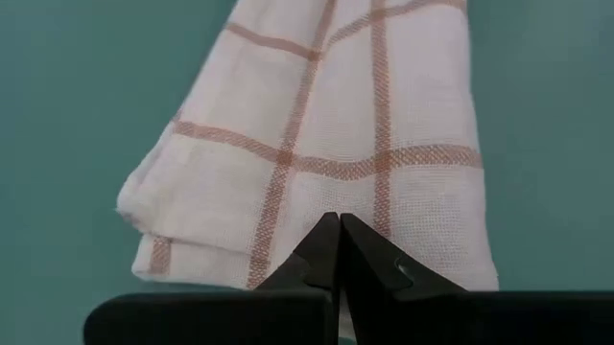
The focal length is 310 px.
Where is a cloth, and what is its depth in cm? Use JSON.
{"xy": [326, 144], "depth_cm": 13.2}
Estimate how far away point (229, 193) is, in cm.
13.3
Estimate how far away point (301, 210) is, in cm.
12.2
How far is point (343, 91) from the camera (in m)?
0.137
